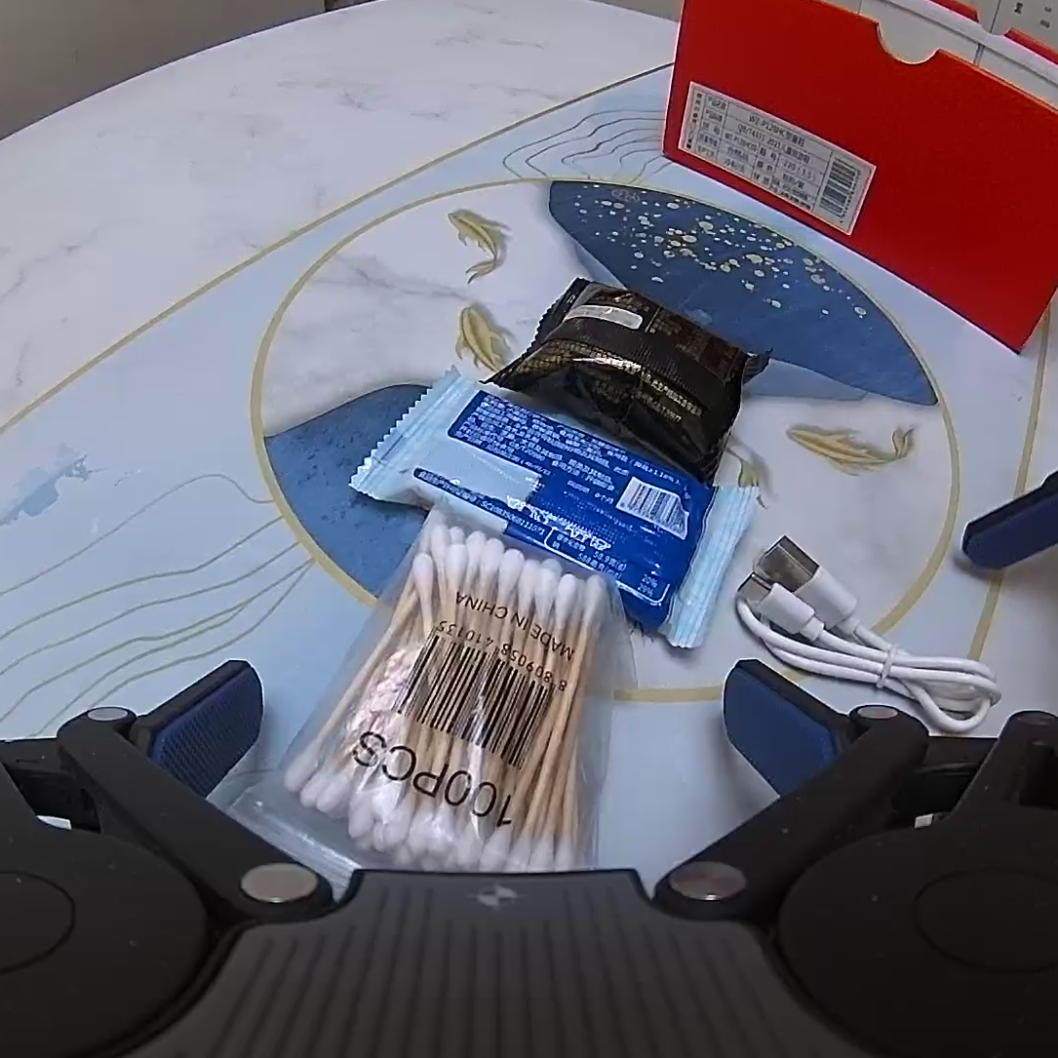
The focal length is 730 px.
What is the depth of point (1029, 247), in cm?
22.2
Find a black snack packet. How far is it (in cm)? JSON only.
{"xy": [632, 376], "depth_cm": 19.1}
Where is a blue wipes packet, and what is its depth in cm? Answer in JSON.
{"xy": [553, 497], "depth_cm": 18.3}
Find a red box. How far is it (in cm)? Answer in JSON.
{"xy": [883, 166], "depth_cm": 25.1}
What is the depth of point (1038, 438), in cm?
22.5
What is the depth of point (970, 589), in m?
0.182
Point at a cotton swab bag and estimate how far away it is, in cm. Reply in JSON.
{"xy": [469, 702], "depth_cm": 14.8}
